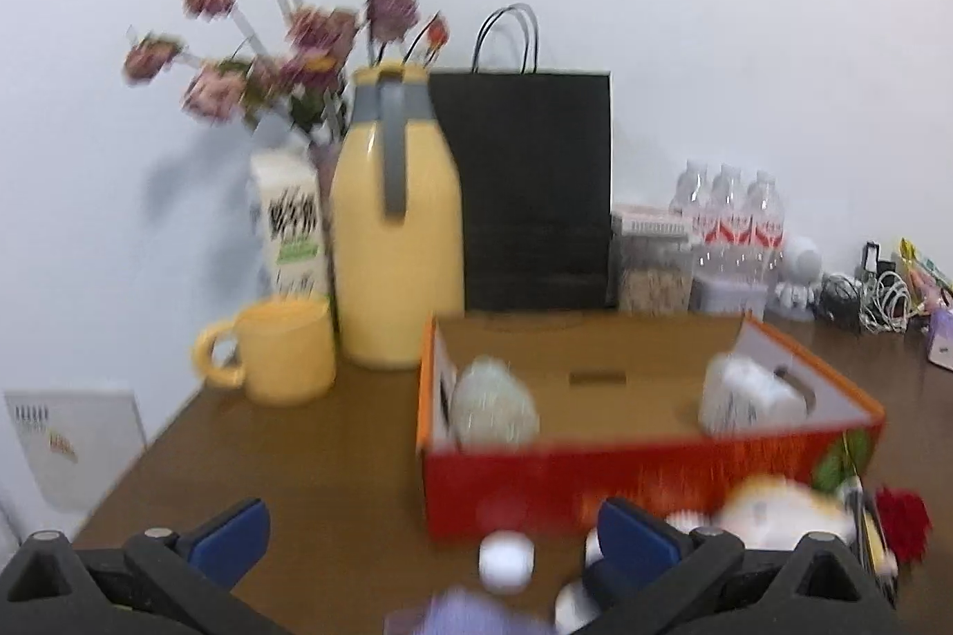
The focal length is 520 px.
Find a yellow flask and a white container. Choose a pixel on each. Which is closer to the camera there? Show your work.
Yellow flask: pixel (396, 244), depth: about 48.7 cm
White container: pixel (748, 392), depth: about 33.2 cm
Comparison: 33.2 < 48.7
Answer: white container
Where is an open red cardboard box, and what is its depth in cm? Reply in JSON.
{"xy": [576, 478], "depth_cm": 26.7}
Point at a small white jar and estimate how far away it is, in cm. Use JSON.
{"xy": [506, 562], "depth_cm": 26.5}
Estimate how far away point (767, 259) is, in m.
0.660
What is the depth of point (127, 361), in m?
0.854
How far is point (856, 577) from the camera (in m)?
0.064
